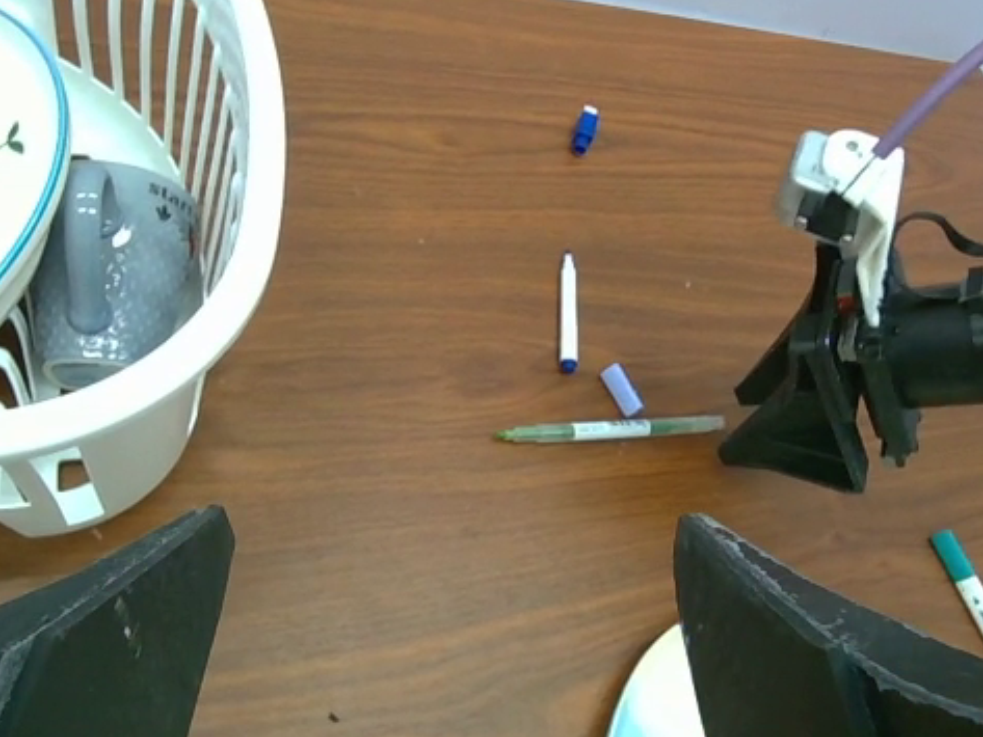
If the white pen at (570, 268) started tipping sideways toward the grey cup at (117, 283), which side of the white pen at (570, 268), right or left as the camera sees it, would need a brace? left
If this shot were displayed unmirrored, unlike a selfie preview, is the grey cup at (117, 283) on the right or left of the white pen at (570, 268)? left
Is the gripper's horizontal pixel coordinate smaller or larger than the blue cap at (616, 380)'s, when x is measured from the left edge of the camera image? smaller
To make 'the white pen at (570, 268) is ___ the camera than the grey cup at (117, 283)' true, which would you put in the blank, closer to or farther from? farther from
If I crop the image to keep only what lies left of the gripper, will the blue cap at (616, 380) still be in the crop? no
